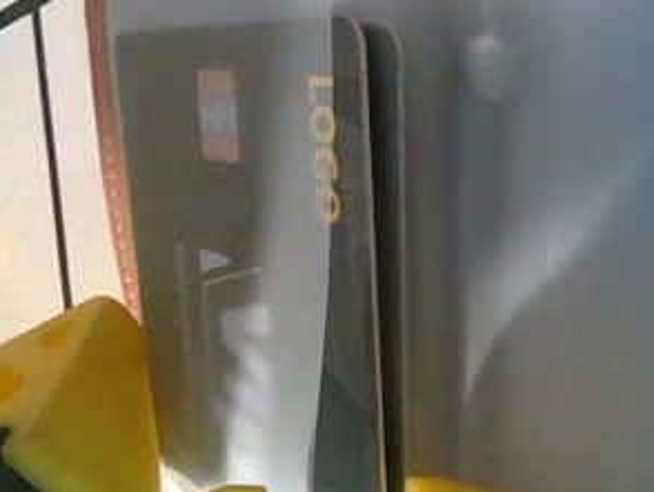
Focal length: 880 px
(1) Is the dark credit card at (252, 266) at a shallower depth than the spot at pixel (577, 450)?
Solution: nope
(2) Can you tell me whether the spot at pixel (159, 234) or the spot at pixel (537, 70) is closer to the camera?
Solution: When the spot at pixel (159, 234) and the spot at pixel (537, 70) are compared by distance to the camera, the closer is the spot at pixel (537, 70).
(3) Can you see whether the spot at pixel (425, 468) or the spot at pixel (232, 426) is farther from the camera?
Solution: For the spot at pixel (425, 468) versus the spot at pixel (232, 426), the deeper object is the spot at pixel (232, 426).
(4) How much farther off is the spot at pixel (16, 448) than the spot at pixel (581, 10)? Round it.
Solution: The spot at pixel (16, 448) is more remote from the camera than the spot at pixel (581, 10) by 3 centimeters.
